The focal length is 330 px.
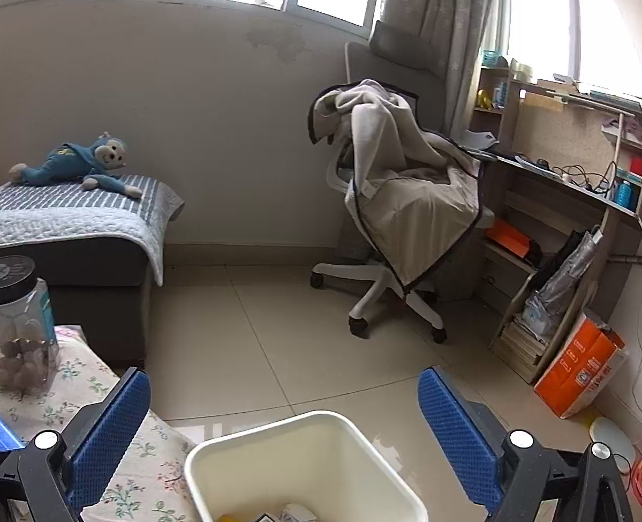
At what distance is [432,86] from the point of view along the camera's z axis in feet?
4.045

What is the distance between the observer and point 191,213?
46.39 inches

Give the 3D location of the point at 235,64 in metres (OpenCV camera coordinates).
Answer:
(-0.286, -0.714, 1.015)

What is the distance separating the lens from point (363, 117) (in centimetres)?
85.3

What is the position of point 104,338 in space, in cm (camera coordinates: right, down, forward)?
(-47.8, 16.9, 60.5)

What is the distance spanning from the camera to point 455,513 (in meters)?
0.510

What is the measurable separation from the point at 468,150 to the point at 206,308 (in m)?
1.134

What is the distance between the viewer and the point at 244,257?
1346 millimetres

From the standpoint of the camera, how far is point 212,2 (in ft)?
2.842

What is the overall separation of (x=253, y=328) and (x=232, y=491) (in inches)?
25.17

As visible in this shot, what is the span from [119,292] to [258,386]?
15.76 inches

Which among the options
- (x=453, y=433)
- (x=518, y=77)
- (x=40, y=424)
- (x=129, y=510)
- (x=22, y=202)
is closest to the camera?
(x=453, y=433)

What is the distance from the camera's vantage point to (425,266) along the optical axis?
0.880 metres

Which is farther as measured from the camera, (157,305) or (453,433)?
(157,305)

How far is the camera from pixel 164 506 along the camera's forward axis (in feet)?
0.741

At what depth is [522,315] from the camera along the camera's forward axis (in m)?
1.074

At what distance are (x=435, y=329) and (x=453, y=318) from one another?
267mm

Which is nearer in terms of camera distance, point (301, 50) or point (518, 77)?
point (301, 50)

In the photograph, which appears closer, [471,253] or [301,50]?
[301,50]

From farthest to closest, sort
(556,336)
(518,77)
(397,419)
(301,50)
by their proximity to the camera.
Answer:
(518,77), (301,50), (556,336), (397,419)

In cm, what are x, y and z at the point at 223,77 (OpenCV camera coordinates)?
(-33.1, -66.2, 101.5)

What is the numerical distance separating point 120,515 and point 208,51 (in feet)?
4.118

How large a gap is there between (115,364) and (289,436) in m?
0.533
